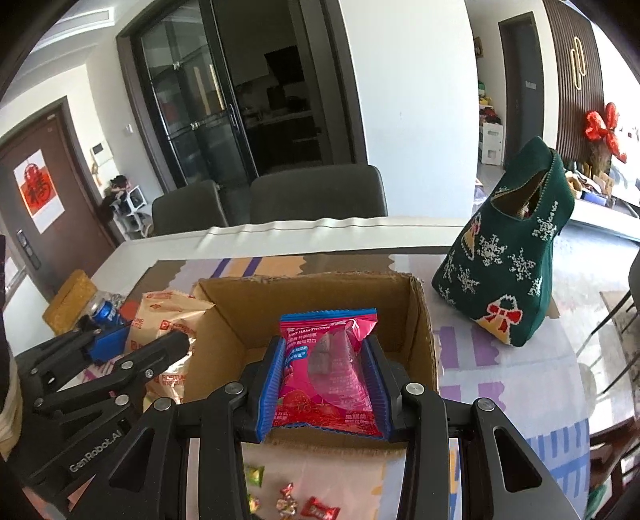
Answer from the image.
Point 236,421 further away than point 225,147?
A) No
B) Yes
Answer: A
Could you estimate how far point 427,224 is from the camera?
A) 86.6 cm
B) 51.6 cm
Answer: B
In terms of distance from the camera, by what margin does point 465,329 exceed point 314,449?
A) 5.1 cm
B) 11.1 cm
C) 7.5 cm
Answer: C
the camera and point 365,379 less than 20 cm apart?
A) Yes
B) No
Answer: A
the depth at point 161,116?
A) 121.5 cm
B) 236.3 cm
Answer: A
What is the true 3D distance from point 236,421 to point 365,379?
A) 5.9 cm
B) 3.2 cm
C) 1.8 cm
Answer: A
